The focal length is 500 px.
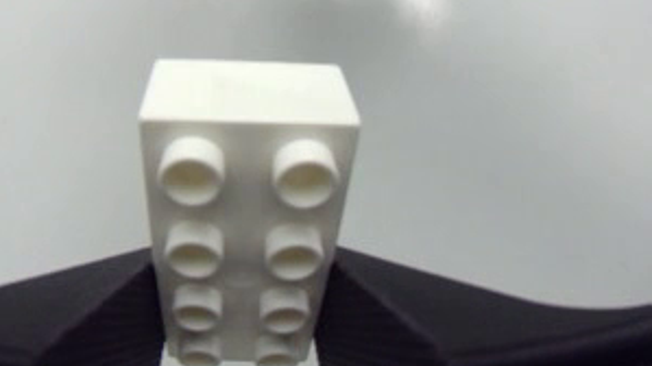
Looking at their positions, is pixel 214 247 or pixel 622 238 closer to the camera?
pixel 214 247

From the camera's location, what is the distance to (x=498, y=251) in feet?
0.829

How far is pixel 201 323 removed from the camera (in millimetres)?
95

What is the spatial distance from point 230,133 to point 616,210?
0.264 m

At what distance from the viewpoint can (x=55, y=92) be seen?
26.0 cm

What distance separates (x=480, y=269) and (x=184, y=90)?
21.0cm

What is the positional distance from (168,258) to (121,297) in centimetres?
1.7

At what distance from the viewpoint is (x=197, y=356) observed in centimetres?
10.3

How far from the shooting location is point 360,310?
3.00 inches

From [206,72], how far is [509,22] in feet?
0.831

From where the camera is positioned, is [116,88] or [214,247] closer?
[214,247]

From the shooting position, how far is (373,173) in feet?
0.849

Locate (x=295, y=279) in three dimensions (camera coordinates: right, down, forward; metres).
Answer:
(-0.005, 0.018, 0.092)

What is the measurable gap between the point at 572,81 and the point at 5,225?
13.71 inches

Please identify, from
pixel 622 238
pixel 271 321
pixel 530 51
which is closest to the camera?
pixel 271 321

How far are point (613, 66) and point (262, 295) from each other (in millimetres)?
289

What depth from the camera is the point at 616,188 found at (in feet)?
0.862

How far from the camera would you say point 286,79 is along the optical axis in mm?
86

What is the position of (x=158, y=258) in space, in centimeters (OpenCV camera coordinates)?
(-3.1, 1.5, 8.8)

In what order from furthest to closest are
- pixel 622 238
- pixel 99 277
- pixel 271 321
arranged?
1. pixel 622 238
2. pixel 271 321
3. pixel 99 277

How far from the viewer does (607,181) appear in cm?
26.3

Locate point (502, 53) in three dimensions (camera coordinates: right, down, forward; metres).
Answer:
(0.108, -0.074, 0.278)

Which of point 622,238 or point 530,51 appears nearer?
point 622,238
